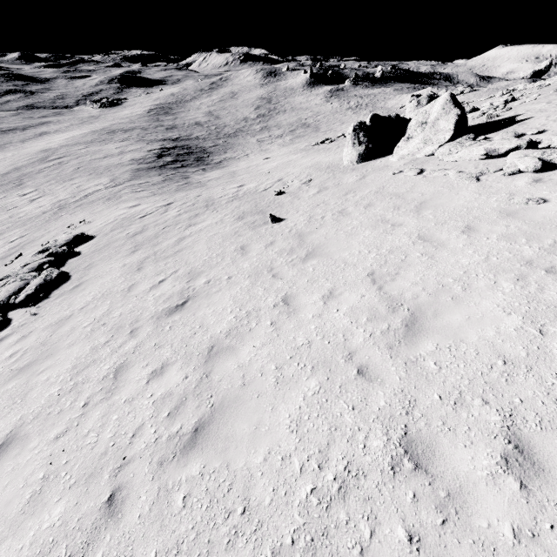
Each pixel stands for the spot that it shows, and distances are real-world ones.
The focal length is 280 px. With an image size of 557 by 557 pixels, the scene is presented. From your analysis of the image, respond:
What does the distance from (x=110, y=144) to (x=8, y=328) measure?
47.1 metres

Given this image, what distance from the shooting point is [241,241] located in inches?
436

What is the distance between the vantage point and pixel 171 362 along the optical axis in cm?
617

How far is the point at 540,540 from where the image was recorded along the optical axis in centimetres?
266

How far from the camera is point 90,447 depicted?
4836 millimetres

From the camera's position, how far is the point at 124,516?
3805mm

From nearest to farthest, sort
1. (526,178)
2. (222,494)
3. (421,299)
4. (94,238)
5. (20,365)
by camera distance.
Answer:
(222,494)
(421,299)
(20,365)
(526,178)
(94,238)

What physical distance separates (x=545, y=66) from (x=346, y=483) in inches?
2970

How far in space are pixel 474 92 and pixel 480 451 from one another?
6470 centimetres

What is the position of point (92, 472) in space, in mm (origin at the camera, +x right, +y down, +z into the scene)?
(-2968, 3094, 4449)

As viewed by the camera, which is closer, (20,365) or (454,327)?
(454,327)

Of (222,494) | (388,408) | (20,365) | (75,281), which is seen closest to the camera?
(222,494)

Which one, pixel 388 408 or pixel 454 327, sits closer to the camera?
pixel 388 408

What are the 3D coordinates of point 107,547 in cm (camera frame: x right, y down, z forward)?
(-218, 343, 355)

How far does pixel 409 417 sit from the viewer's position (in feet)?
12.9

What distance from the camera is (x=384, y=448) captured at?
146 inches

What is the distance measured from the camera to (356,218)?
33.8 feet

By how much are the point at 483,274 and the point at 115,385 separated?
26.8 feet

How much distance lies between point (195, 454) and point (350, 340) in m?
3.26

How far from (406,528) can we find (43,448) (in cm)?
599

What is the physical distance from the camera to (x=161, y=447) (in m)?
4.53

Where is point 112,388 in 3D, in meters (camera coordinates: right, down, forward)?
(-3.52, 2.34, 5.92)

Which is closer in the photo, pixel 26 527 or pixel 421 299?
pixel 26 527
